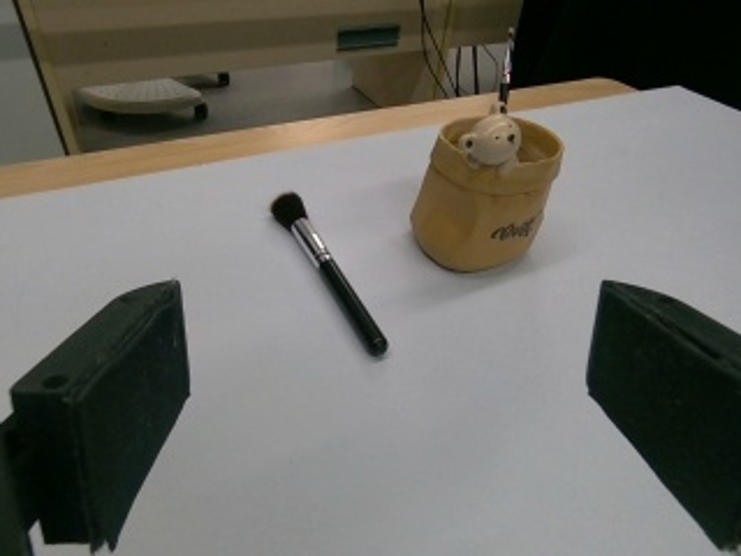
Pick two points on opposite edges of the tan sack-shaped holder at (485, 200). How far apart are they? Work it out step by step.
Actual size ≈ 7.6 cm
Opposite edges: (426, 173), (542, 212)
Size in the image = √((542 - 426)² + (212 - 173)²) = 122 px
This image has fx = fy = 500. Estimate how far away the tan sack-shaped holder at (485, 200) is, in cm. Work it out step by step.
Depth = focal length · actual size / size in the image = 500 · 7.6 / 122 = 31.1 cm
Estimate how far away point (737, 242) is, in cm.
36.9
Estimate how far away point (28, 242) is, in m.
0.333
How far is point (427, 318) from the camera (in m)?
0.294
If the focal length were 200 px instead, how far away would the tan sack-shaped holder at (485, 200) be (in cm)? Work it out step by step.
Depth = focal length · actual size / size in the image = 200 · 7.6 / 122 = 12.5 cm
